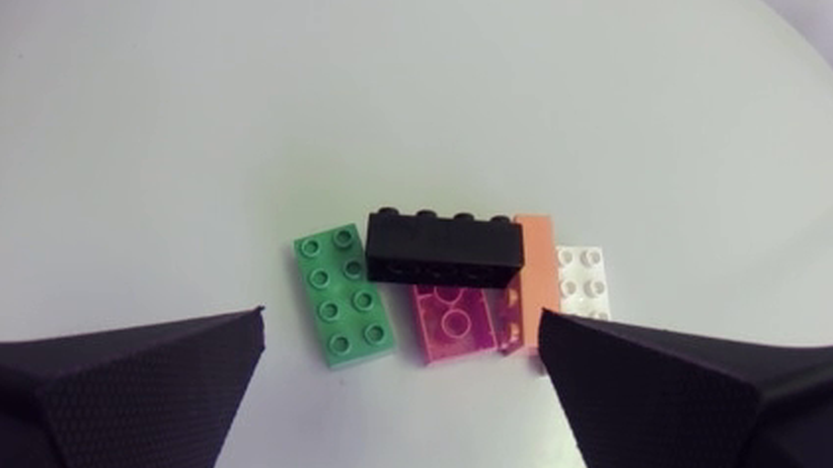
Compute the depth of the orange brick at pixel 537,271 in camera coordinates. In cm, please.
Approximately 20 centimetres
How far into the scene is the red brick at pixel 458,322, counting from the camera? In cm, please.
Approximately 20 centimetres
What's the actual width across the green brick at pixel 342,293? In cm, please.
Approximately 3 centimetres
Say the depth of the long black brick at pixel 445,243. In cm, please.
Approximately 17 centimetres
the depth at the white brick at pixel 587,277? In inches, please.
Approximately 8 inches
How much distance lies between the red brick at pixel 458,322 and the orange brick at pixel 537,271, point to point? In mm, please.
Approximately 43 millimetres
